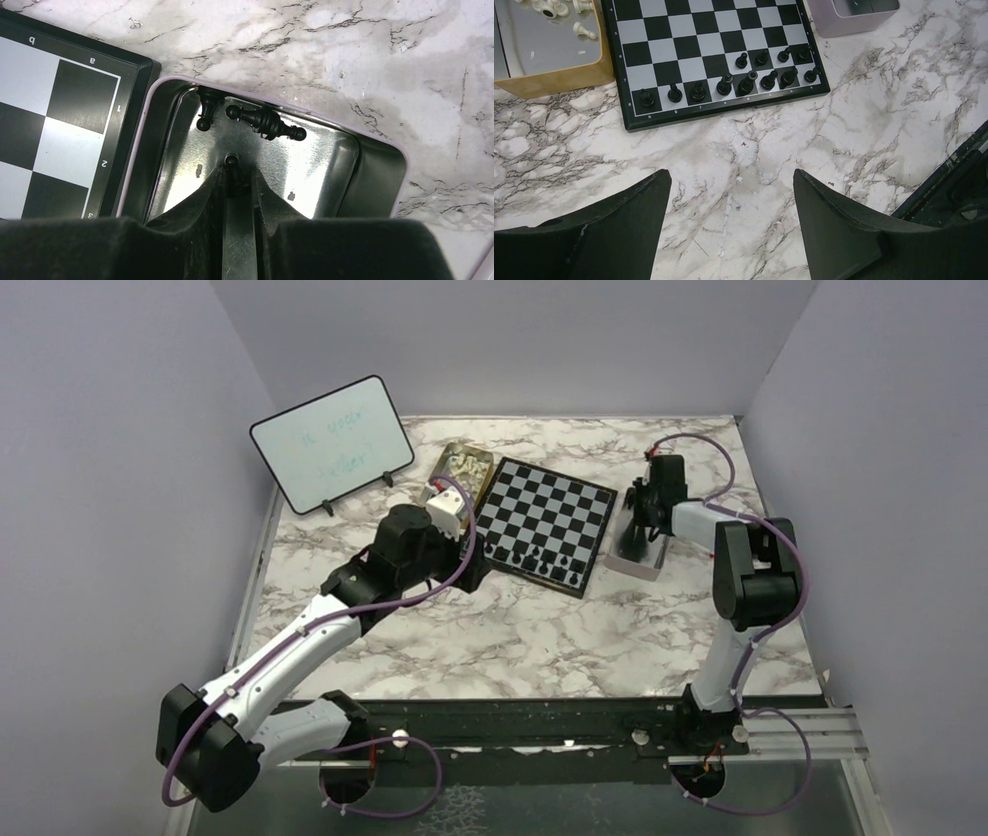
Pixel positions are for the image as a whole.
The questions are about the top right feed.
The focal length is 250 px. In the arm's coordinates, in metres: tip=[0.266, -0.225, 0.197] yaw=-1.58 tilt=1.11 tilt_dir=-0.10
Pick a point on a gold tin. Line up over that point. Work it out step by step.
Gold tin: pixel (558, 79)
Going straight down, the gripper lands at: (709, 189)
Error right in the image ≈ -0.172 m
Error up in the image ≈ 0.116 m
Image right, in the arm's axes = (cos(yaw), sin(yaw)) = (cos(-1.58), sin(-1.58)) = (-0.009, -1.000)
Image up, in the arm's axes = (-sin(yaw), cos(yaw)) = (1.000, -0.009)
Move = error right × image right + error up × image up = -0.172 × (-0.009, -1.000) + 0.116 × (1.000, -0.009) = (0.118, 0.171) m
Target = tip + move = (0.266, -0.225) + (0.118, 0.171) = (0.384, -0.054) m
Distance to move = √(0.118² + 0.171²) = 0.208 m
Already lined up (within 0.02 m)? 0.208 ≥ 0.02, so no
